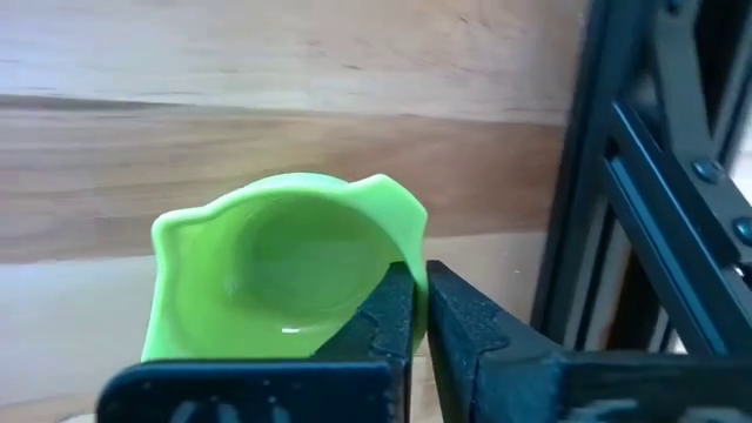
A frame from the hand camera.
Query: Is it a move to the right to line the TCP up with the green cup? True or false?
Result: false
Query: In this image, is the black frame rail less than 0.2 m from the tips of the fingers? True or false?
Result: true
